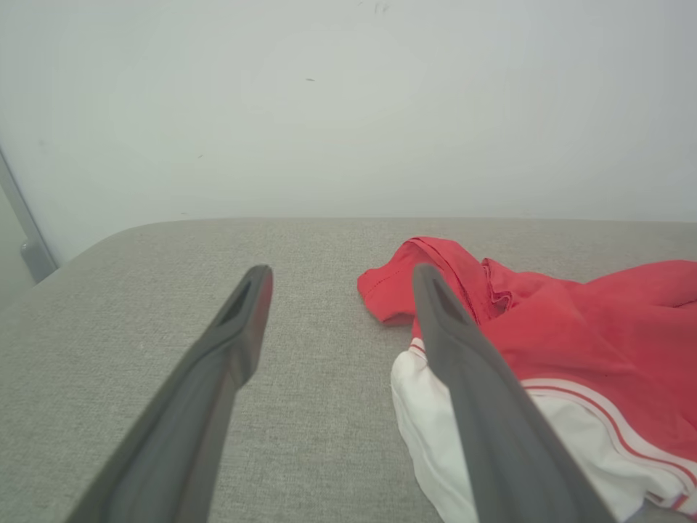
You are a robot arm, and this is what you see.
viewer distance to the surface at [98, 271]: 0.407 m
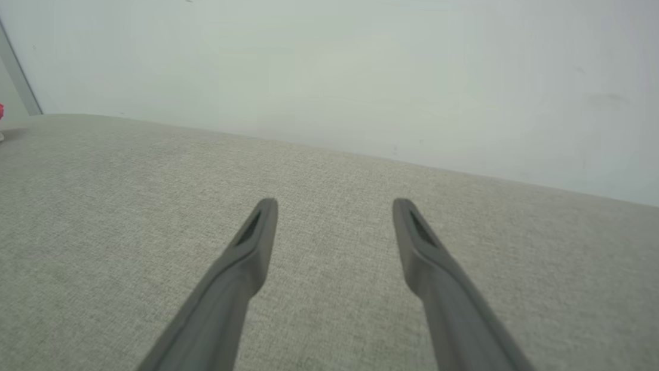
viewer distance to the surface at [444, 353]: 0.065 m
